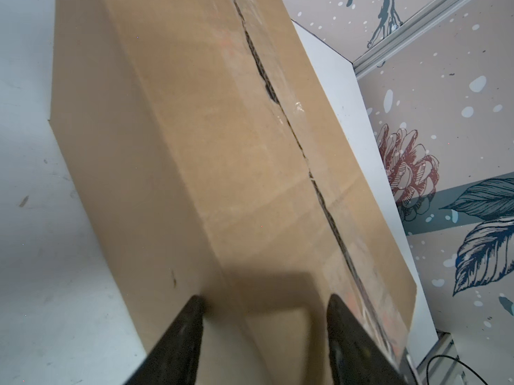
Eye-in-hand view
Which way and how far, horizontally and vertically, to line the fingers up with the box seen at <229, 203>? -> left 1.2 centimetres; up 3.7 centimetres
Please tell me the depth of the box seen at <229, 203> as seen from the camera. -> 9.1 centimetres
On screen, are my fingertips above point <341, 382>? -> yes
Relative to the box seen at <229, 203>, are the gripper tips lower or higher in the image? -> lower
